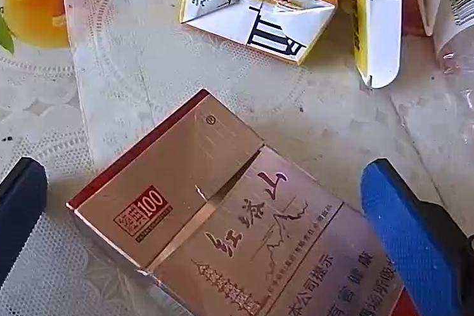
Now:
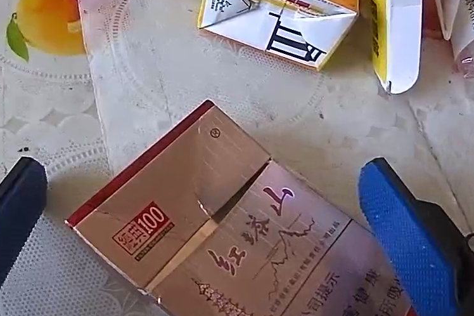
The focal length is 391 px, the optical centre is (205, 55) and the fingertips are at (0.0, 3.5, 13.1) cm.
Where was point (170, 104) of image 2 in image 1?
[151, 96]
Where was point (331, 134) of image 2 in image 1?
[311, 127]
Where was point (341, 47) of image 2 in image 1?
[320, 41]
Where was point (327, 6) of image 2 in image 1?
[306, 0]
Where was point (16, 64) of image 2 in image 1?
[2, 56]
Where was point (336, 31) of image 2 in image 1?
[315, 25]
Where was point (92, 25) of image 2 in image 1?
[77, 19]
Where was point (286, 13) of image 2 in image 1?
[265, 7]
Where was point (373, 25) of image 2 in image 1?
[354, 20]
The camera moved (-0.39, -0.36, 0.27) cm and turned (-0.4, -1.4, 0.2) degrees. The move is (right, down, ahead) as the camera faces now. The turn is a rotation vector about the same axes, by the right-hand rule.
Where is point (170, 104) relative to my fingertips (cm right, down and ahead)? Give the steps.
In image 1: (151, 96)
Lens distortion: small
Corrected for the turn = (151, 96) rotated by (0.4, 1.4, -0.2) degrees = (161, 93)
Shift in y = 93 − 104 = -11 px
Pixels from centre = 93 − 55 = 38 px
Depth = (focal length × move down − pixels from centre × move ahead) ÷ shift = (391 × (-0.36) − 38 × 0.27) ÷ (-11) = (-140.76 − 10.26) ÷ (-11) = -151.02 ÷ (-11) = 13.7 cm
Right of the camera = (x − centre x) × depth ÷ focal length = (170 − 205) × 13.7 ÷ 391 = -1.2 cm
Down from the camera = (y − centre y) × depth ÷ focal length = (104 − 55) × 13.7 ÷ 391 = 1.7 cm
Offset = (right, down, depth) − fingertips = (-1.2, 1.7, 13.7) − (0.0, 3.5, 13.1) = (-1.2, -1.8, 0.6) cm
Between the fingers? maybe
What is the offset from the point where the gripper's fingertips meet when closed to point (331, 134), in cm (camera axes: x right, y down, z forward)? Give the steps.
In image 1: (311, 127)
Lens distortion: too large to triangulate
Estimated depth ≈ 14.3 cm
Right of the camera ≈ 4.9 cm
Down from the camera ≈ 3.1 cm
Offset = (right, down, depth) − fingertips = (4.9, 3.1, 14.3) − (0.0, 3.5, 13.1) = (4.9, -0.4, 1.2) cm
Between the fingers? maybe
